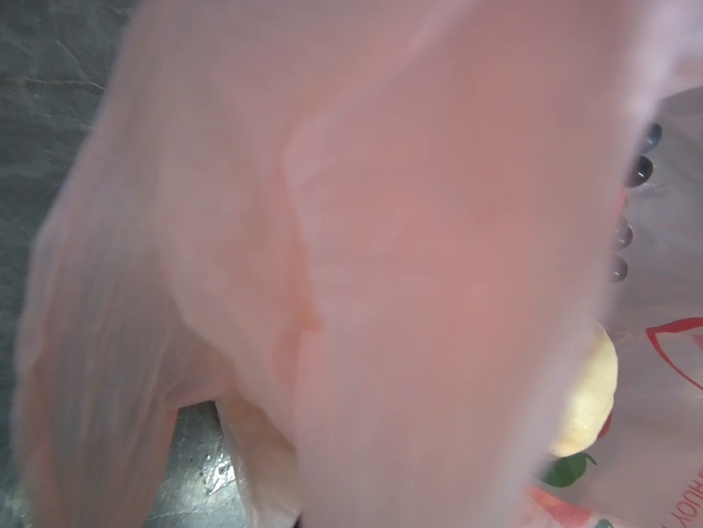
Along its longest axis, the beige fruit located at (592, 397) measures 5 cm.
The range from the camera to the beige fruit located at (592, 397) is 13 cm.
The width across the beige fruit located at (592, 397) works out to 2 cm.
